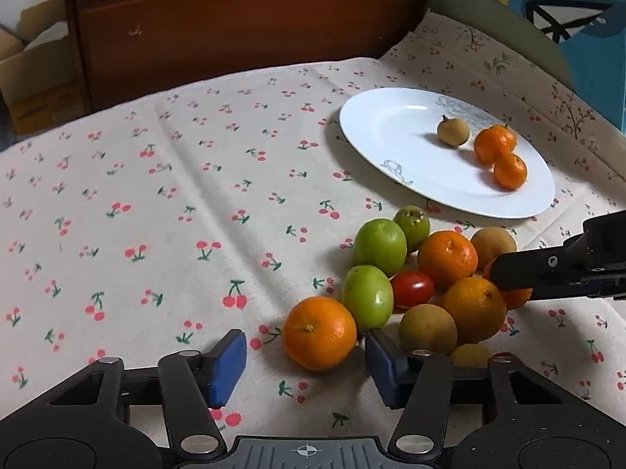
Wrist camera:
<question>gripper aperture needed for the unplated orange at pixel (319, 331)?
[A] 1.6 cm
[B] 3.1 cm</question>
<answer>[B] 3.1 cm</answer>
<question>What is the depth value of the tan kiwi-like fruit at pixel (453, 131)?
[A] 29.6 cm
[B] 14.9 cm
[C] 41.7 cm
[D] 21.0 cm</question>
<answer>[A] 29.6 cm</answer>
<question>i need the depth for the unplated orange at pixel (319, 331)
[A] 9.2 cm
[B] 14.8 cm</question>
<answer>[B] 14.8 cm</answer>
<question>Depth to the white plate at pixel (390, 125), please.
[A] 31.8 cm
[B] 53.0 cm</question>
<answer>[A] 31.8 cm</answer>
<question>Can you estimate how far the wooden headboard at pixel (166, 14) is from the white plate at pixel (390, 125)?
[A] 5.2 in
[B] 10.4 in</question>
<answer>[B] 10.4 in</answer>
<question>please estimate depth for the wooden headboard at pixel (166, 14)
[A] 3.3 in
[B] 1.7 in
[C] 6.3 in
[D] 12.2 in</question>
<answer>[D] 12.2 in</answer>
